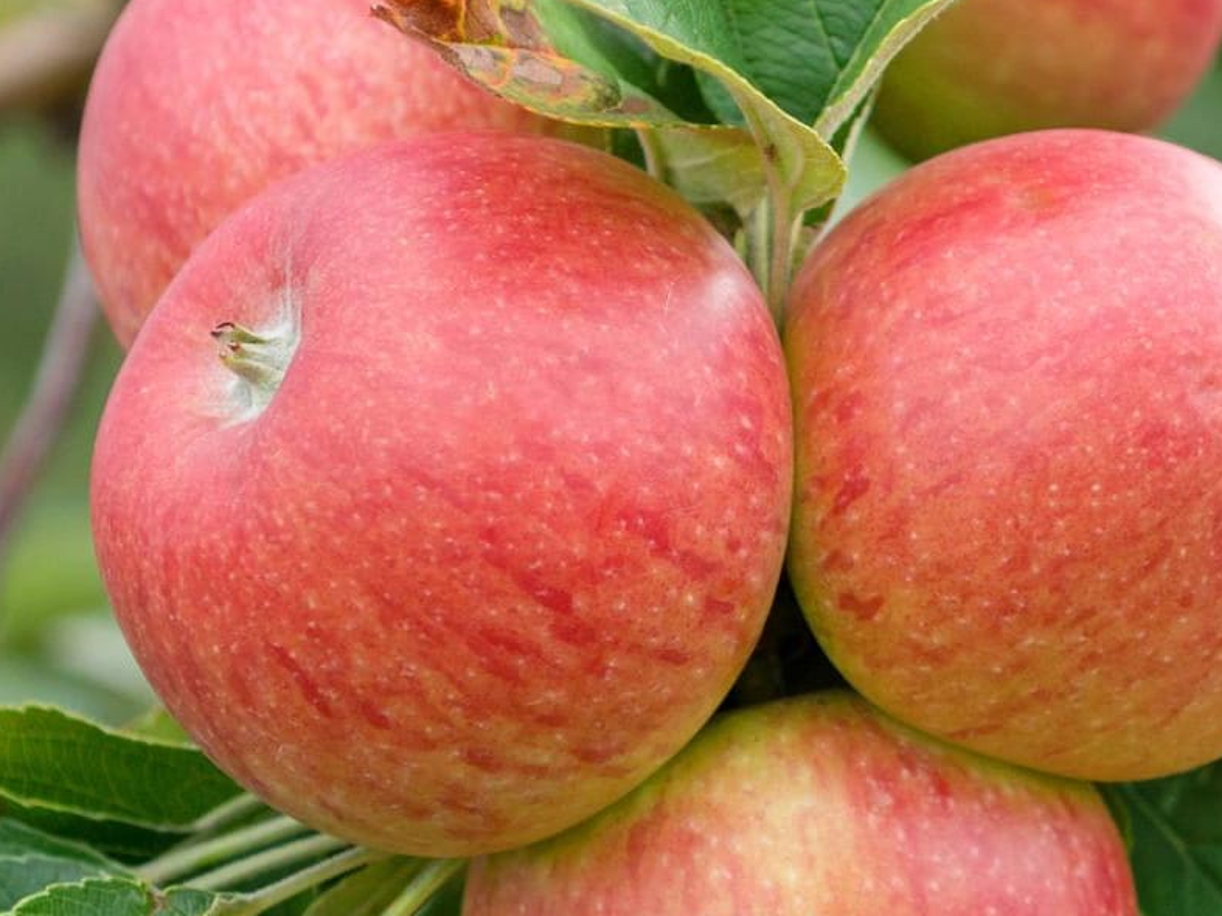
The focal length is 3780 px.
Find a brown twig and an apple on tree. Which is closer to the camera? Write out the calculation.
Brown twig: at (13, 489), depth ≈ 54.1 cm
Apple on tree: at (451, 489), depth ≈ 33.8 cm
Comparison: 33.8 < 54.1
Closer to the camera: apple on tree
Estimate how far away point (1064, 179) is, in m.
0.356
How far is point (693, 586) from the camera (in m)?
0.345
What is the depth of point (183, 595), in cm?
34.4
